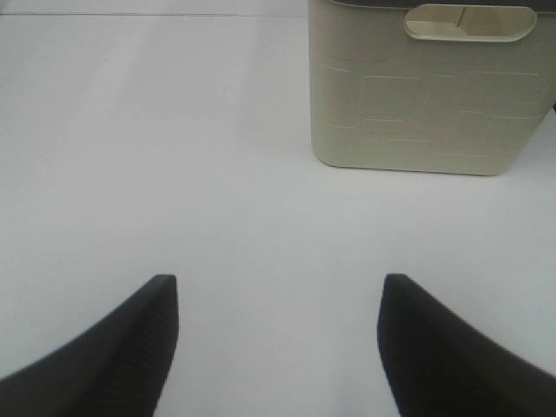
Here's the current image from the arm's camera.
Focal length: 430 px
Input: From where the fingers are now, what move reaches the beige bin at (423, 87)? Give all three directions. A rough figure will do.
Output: right: 13 cm, then up: 2 cm, then forward: 28 cm
